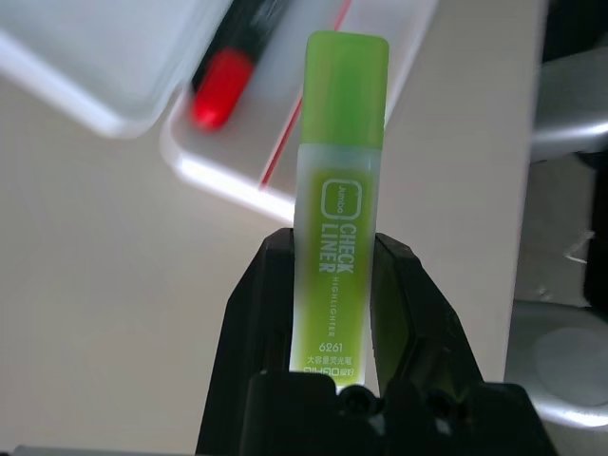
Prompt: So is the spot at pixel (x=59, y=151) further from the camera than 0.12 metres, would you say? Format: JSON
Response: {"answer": true}

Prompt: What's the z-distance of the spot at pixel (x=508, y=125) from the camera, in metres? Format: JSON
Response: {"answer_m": 0.178}

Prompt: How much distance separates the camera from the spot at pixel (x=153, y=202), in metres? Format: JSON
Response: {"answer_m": 0.171}

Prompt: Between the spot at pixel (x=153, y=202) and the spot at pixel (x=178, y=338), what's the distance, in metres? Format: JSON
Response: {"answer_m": 0.062}

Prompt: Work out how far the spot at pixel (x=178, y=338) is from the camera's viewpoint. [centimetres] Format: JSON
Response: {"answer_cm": 16.0}

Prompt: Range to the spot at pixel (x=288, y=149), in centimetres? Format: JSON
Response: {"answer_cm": 17.0}

